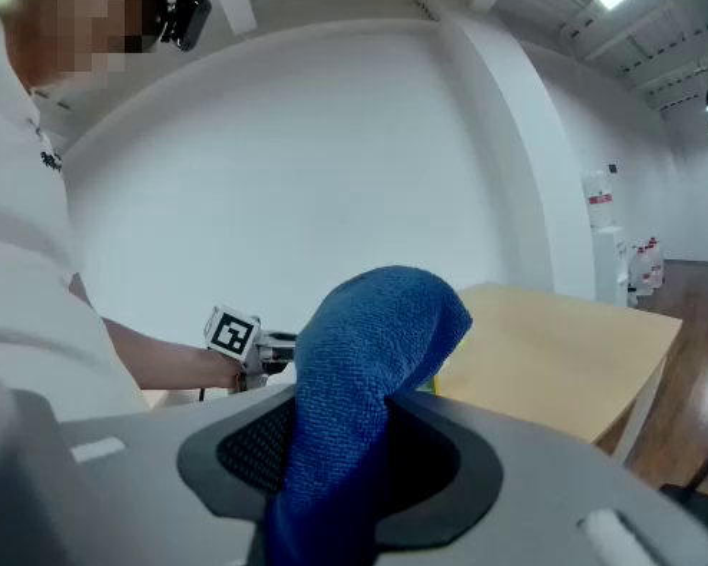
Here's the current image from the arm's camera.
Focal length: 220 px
Q1. Judging from the image, how far is the spot at (x=284, y=86) from the spot at (x=169, y=191) (m)? Number only.
A1. 0.914

Q2. Please tell me the depth of the spot at (x=506, y=240) as seen from the camera. (Unit: m) Number only.
A2. 1.211

Q3. quick check: the spot at (x=225, y=131) or the spot at (x=510, y=241) closer to cam?
A3. spot at (x=225, y=131)

Q4. Guess how far the spot at (x=284, y=86) is from the lens. (Unit: m) Number only.
A4. 0.965

Q5. Quick check: how far is the spot at (x=225, y=131) from the spot at (x=164, y=237) (m)? Number only.
A5. 0.712

Q6. How far is the spot at (x=506, y=240) from the spot at (x=526, y=222) (m)? Number only.
A6. 0.163

Q7. What's the depth of the spot at (x=526, y=222) in this frame (m)? Number only.
A7. 1.104

Q8. If I'm looking through this camera, how far away is the spot at (x=164, y=237) (m)? Number only.
A8. 0.983

